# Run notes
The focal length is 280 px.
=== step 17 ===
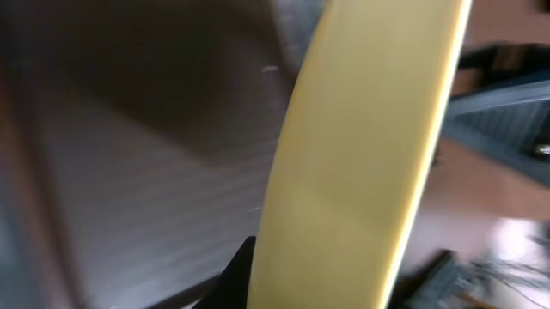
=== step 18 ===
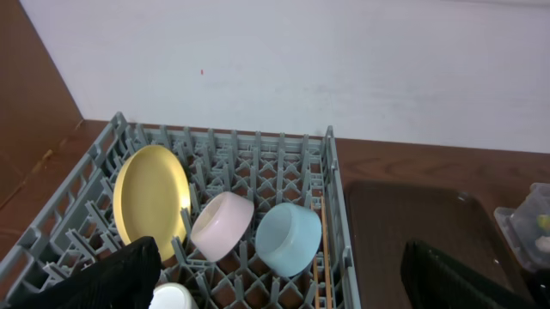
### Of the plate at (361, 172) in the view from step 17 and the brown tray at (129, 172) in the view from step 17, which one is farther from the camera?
The brown tray

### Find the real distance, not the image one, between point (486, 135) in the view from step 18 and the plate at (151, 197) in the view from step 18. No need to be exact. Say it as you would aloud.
Eighty centimetres

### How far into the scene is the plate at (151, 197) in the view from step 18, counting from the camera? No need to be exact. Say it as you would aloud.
Forty-six centimetres

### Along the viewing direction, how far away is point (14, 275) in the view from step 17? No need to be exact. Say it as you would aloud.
Twenty-two centimetres

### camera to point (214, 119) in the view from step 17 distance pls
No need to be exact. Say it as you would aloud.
Thirty-three centimetres

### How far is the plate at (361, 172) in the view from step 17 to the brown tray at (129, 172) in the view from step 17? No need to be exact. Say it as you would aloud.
Twenty-seven centimetres

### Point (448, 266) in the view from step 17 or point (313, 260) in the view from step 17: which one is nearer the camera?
Point (313, 260) in the view from step 17

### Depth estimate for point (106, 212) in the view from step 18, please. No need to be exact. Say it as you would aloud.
Fifty-four centimetres

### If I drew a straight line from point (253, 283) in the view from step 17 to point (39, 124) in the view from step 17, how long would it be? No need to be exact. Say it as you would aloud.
Twenty-eight centimetres

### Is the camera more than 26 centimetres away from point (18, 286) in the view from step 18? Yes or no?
Yes

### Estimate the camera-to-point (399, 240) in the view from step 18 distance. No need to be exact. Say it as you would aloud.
Fifty-four centimetres

